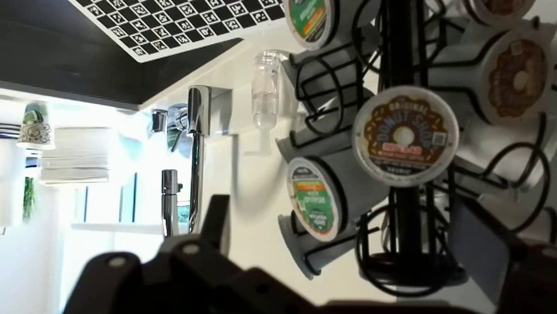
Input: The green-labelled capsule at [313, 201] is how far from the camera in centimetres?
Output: Approx. 23.9 cm.
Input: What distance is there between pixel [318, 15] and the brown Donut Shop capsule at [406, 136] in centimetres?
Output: Approx. 9.6 cm.
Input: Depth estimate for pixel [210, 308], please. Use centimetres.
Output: Approx. 9.8 cm.
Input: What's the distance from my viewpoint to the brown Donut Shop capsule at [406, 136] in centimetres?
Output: Approx. 20.6 cm.
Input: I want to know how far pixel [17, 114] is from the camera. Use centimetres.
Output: Approx. 115.2 cm.
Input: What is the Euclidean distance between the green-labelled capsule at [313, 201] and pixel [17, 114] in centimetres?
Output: Approx. 120.5 cm.
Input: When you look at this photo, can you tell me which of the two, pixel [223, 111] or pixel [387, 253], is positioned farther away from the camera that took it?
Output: Pixel [223, 111].
